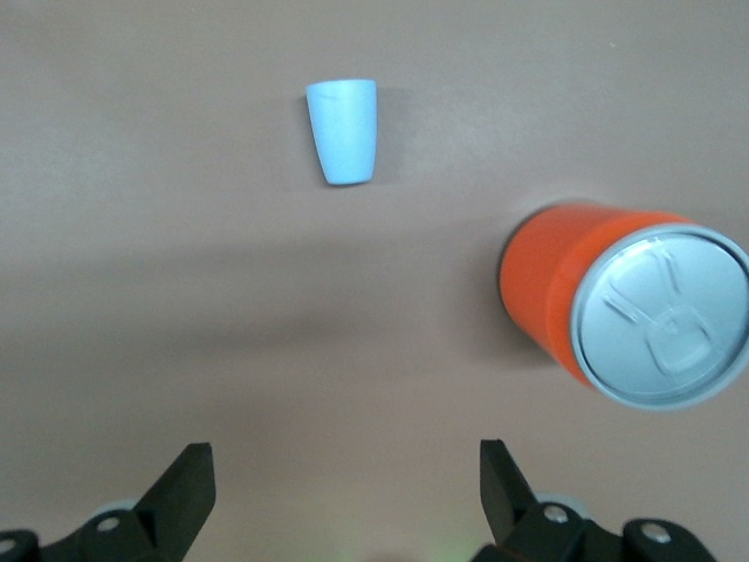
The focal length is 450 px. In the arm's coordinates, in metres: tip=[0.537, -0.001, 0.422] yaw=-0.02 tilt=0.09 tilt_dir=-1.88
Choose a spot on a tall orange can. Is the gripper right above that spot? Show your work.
Tall orange can: pixel (619, 310)
Where the gripper would land: (374, 261)
Error right in the picture ≈ 0.212 m
Error up in the picture ≈ -0.012 m
Picture right, in the arm's axes = (cos(yaw), sin(yaw)) = (cos(-0.02), sin(-0.02)) = (1.000, -0.020)
Picture up, in the arm's axes = (-sin(yaw), cos(yaw)) = (0.020, 1.000)
Move = error right × picture right + error up × picture up = 0.212 × (1.000, -0.020) + (-0.012) × (0.020, 1.000) = (0.212, -0.016) m
Target = tip + move = (0.537, -0.001) + (0.212, -0.016) = (0.749, -0.017) m
Length of the move = √(0.212² + (-0.016)²) = 0.213 m
Lined up (within 0.02 m)? 0.213 ≥ 0.02, so no
